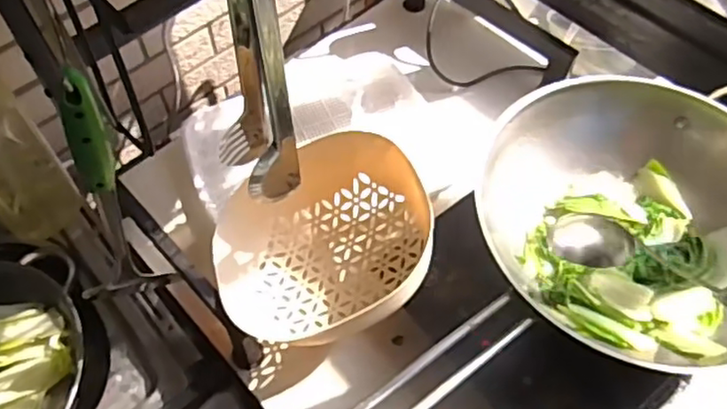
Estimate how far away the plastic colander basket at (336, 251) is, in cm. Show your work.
Edge pixels: (211, 242), (433, 240)
Real size ≈ 23.2 cm
Apparent size = √((433 − 211)² + (242 − 240)²) = 222 px
Focal length ≈ 650 px
Depth = focal length × real size ÷ apparent size = 650 × 23.2 ÷ 222 = 67.9 cm
